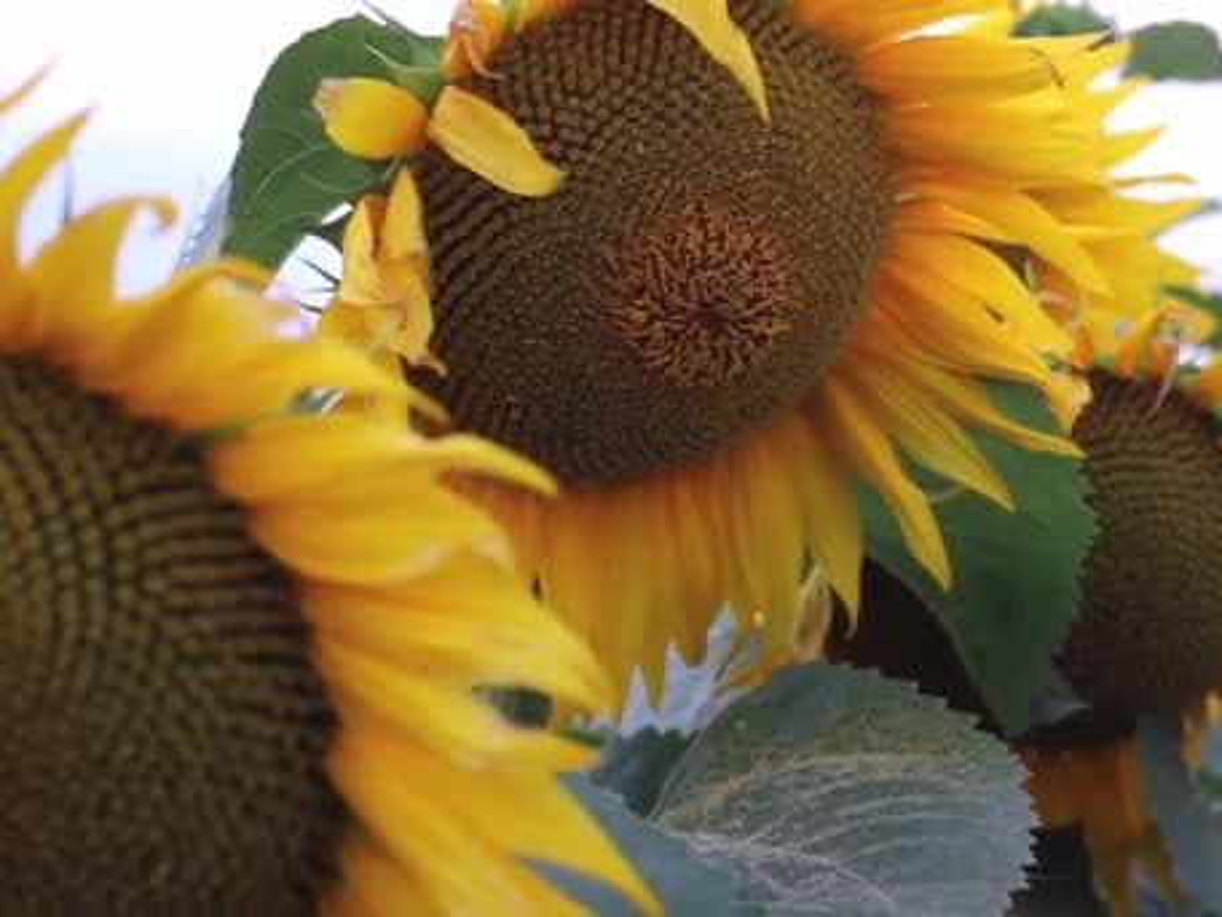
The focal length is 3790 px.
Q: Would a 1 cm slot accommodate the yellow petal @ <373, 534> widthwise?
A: No
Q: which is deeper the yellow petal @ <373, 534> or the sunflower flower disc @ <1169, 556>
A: That's the sunflower flower disc.
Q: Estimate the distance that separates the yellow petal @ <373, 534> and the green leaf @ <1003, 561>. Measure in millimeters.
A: Looks like 405 mm.
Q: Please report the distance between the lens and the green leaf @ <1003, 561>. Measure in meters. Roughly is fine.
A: Roughly 1.38 m.
